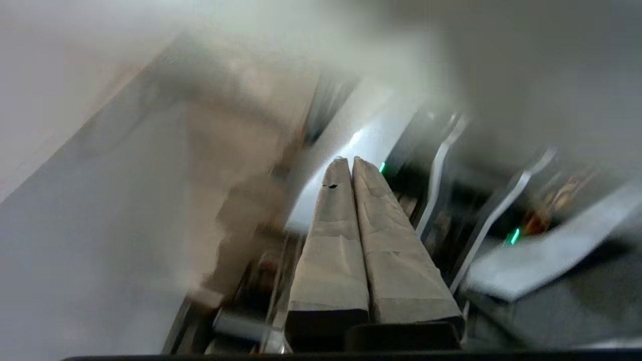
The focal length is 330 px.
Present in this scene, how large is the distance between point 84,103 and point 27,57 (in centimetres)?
12.1

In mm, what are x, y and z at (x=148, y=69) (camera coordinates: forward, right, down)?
(590, -311, -214)

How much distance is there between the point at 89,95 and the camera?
0.501m

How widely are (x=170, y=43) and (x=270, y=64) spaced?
205 millimetres

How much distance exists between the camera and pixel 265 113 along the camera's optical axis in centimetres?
80.2

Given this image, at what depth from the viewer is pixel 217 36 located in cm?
68.0

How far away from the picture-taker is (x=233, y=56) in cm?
71.8

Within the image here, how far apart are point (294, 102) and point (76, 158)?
1.459ft

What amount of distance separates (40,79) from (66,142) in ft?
0.417

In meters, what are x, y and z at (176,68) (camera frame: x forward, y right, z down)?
(0.681, -0.300, -0.248)

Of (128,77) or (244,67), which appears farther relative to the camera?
(244,67)

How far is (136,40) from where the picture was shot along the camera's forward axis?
603 millimetres

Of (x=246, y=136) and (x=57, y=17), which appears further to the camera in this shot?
(x=246, y=136)

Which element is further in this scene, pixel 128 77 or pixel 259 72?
pixel 259 72

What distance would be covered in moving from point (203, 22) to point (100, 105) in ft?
0.963

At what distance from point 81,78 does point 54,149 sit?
0.148 meters

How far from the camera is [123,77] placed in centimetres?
54.5

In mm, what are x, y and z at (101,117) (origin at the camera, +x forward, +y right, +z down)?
(499, -336, -108)

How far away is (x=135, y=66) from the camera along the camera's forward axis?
1.873 ft

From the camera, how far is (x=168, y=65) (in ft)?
2.148

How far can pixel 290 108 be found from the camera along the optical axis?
773 mm
